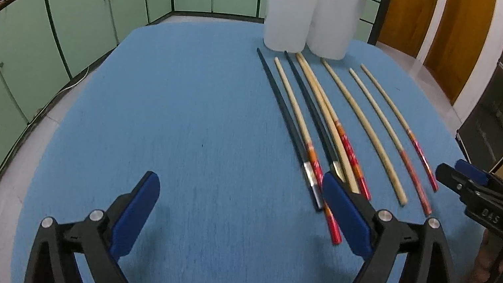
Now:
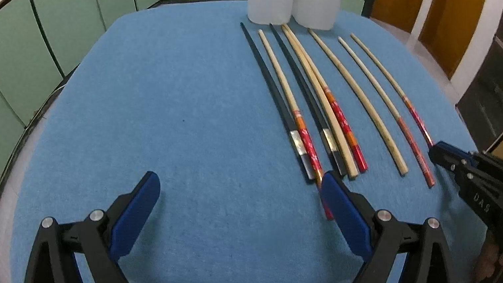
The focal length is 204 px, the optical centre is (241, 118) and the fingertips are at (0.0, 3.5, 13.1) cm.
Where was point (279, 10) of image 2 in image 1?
[295, 38]
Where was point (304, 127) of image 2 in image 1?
[315, 159]
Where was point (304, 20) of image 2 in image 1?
[317, 50]
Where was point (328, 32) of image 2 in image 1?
[339, 62]
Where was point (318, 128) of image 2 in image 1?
[328, 160]
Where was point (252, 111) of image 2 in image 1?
[266, 139]
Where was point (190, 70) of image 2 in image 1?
[205, 92]
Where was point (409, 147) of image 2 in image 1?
[410, 179]
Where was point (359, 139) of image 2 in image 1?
[365, 171]
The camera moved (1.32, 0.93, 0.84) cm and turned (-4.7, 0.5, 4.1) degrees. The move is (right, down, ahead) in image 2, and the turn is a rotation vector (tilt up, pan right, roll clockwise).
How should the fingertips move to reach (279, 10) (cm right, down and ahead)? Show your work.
Match in image 1: (295, 38)
Lens distortion: too large to triangulate
Depth by eye ≈ 26.0 cm
Right of the camera ≈ 5.5 cm
Down from the camera ≈ -15.7 cm
From the fingertips = (right, down, depth) − fingertips = (5.5, -15.7, 26.0) − (0.0, 3.5, 13.1) = (5.5, -19.2, 12.9) cm
Is that point where the fingertips would close? no
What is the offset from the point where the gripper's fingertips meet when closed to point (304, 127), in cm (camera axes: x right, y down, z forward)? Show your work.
Match in image 1: (315, 159)
Lens distortion: too large to triangulate
Depth by eye ≈ 15.0 cm
Right of the camera ≈ 4.8 cm
Down from the camera ≈ 0.7 cm
From the fingertips = (right, down, depth) − fingertips = (4.8, 0.7, 15.0) − (0.0, 3.5, 13.1) = (4.8, -2.8, 1.9) cm
Is that point where the fingertips would close? no
